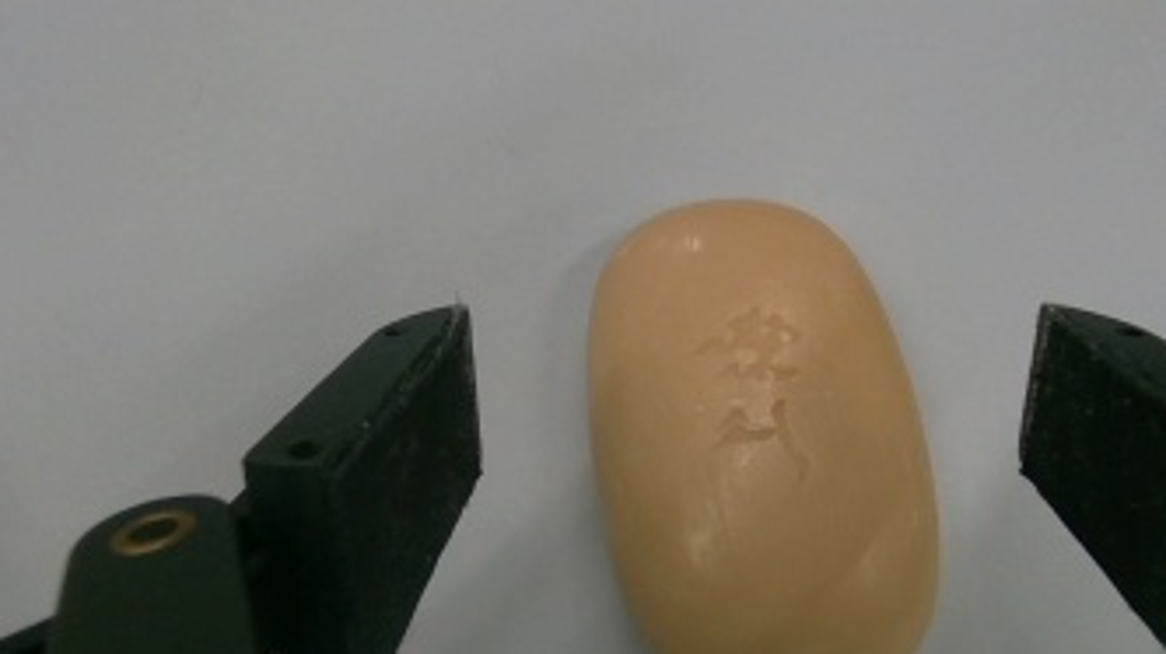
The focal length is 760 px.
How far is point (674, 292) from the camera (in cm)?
13.8
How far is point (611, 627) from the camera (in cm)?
13.3
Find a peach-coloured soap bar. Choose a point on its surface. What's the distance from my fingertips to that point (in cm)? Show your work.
Where the fingertips would meet: at (733, 358), depth ≈ 11.4 cm
Peach-coloured soap bar: at (758, 445), depth ≈ 12.2 cm
Forward = object depth − fingertip depth = 12.2 − 11.4 = 0.8 cm
Right of the fingertips ≈ 0.5 cm
Down from the fingertips ≈ 1.5 cm
Distance = √(forward² + right² + down²) = √(0.8² + 0.5² + 1.5²) = 1.8 cm
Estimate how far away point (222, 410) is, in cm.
15.0
